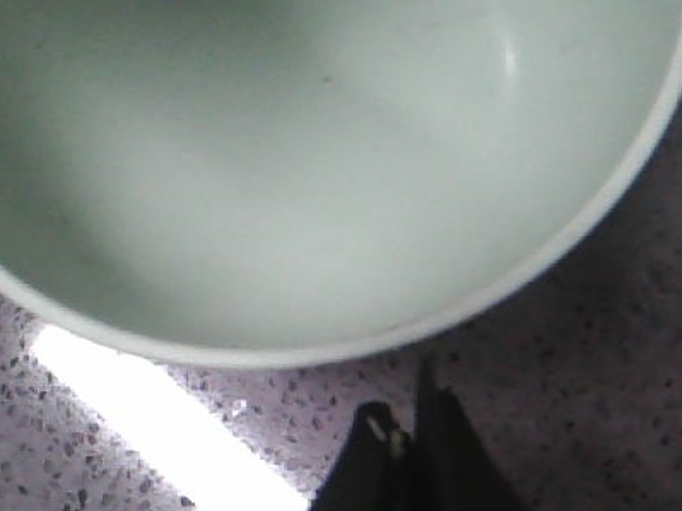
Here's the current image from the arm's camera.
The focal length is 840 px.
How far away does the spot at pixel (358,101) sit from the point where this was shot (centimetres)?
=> 18.4 centimetres
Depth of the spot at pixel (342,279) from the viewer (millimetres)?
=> 167 millimetres
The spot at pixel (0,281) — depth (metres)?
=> 0.124 metres
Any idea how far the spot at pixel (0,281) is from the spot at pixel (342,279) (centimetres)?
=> 6.5 centimetres
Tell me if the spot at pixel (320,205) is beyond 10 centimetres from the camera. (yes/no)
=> Yes
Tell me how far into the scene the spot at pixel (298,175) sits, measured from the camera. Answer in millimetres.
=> 181 millimetres
